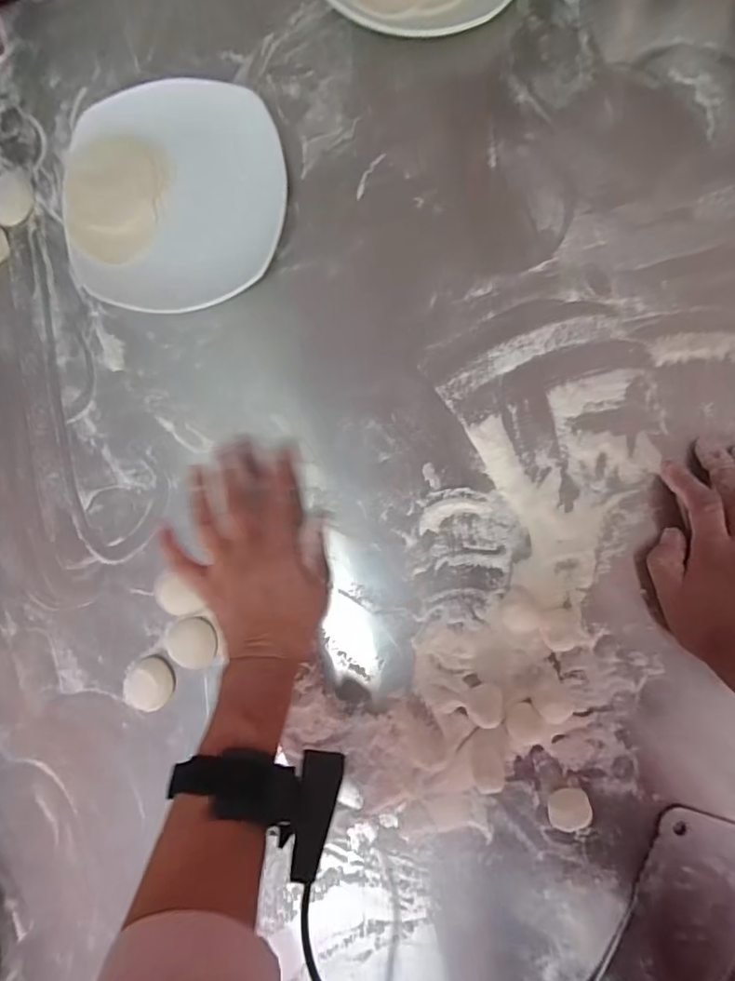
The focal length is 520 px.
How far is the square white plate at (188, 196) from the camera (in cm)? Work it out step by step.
Opposite edges: (174, 78), (174, 313)
Physical size ≈ 19.3 cm
Size in the image = 313 − 78 = 235 px
Distance = focal length × physical size ÷ size in the image = 520 × 19.3 ÷ 235 = 42.7 cm
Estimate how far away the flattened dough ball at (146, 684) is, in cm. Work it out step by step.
Opposite edges: (148, 655), (148, 713)
Physical size ≈ 4.7 cm
Size in the image = 713 − 655 = 58 px
Distance = focal length × physical size ÷ size in the image = 520 × 4.7 ÷ 58 = 42.1 cm
